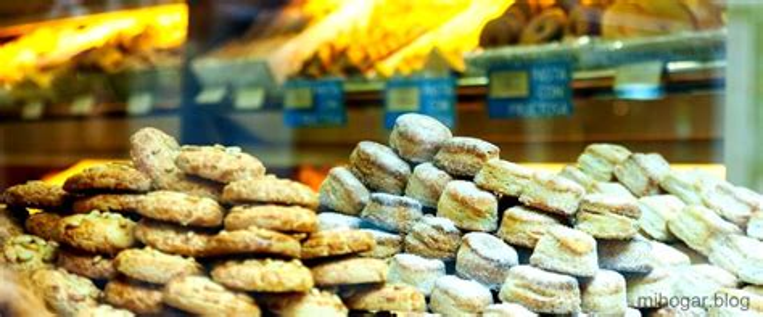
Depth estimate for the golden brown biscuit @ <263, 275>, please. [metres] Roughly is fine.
I'd say 1.3 m.

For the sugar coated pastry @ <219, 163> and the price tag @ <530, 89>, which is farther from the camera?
The price tag.

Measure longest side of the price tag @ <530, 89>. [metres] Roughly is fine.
Maybe 0.1 m.

